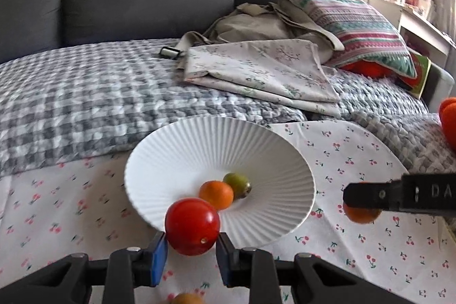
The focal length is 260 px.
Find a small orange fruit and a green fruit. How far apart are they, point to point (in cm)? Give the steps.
Small orange fruit: at (215, 192), depth ~ 26.5 cm
Green fruit: at (239, 183), depth ~ 28.6 cm
Offset across the image ~ 3.2 cm
Depth offset = 28.6 - 26.5 = 2.1 cm
Straight-line distance = sqrt(offset across the image**2 + depth offset**2) = sqrt(3.2**2 + 2.1**2) = 3.8 cm
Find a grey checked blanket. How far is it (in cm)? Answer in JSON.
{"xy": [90, 100], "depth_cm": 35.8}
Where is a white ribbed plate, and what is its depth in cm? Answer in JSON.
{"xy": [188, 152], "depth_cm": 33.6}
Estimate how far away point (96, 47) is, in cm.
62.7
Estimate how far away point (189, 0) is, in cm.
66.3
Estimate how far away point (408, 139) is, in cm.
32.8
